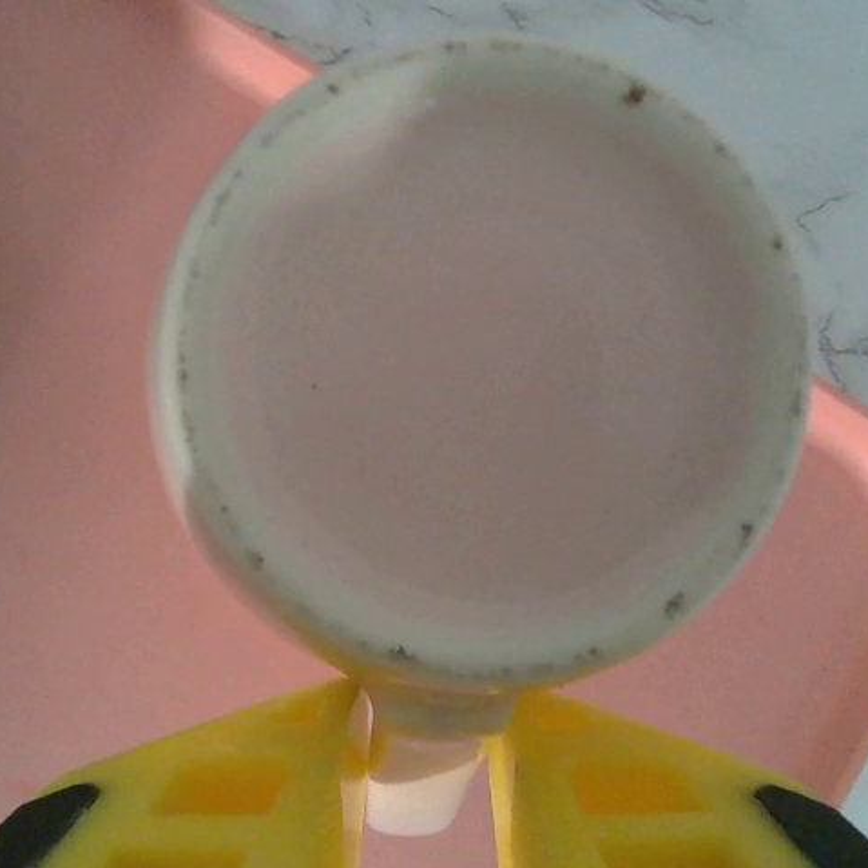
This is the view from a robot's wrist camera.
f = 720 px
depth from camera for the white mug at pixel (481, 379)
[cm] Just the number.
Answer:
6.8
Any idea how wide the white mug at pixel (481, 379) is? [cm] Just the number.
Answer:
6.3
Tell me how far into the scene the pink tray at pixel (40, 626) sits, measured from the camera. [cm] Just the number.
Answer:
15.2
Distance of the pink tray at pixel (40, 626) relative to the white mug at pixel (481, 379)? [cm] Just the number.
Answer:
12.9
